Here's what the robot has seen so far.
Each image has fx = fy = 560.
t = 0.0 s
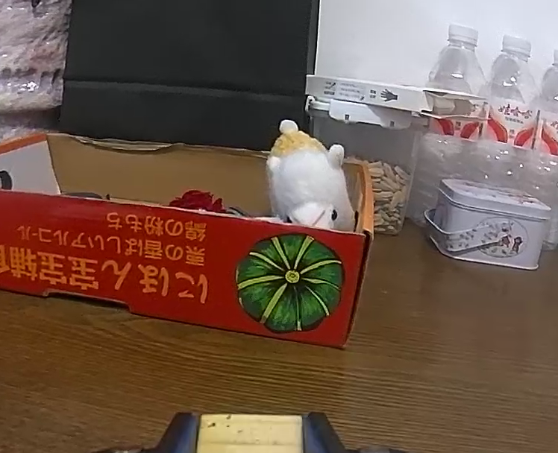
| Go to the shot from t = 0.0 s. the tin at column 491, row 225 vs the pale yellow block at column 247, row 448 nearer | the pale yellow block |
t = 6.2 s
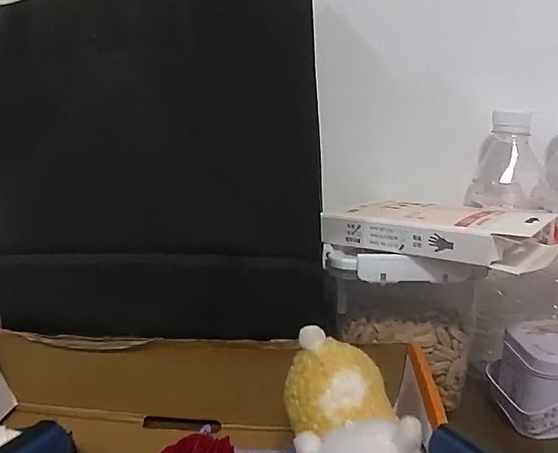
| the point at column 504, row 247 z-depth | 32.2 centimeters |
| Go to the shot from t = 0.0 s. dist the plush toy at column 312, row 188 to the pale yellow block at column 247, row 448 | 22.4 centimeters |
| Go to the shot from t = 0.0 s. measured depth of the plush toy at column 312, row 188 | 33.5 centimeters |
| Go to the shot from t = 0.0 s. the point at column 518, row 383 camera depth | 29.4 centimeters |
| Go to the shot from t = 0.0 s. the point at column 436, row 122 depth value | 54.4 centimeters |
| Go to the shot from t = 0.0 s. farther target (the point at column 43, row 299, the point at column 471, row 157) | the point at column 471, row 157 |
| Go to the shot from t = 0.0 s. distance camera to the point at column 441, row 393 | 27.8 centimeters |
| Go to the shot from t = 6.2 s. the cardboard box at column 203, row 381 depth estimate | 37.1 centimeters |
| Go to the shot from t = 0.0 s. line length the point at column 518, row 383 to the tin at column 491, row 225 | 22.0 centimeters |
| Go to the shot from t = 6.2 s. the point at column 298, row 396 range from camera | 26.6 centimeters |
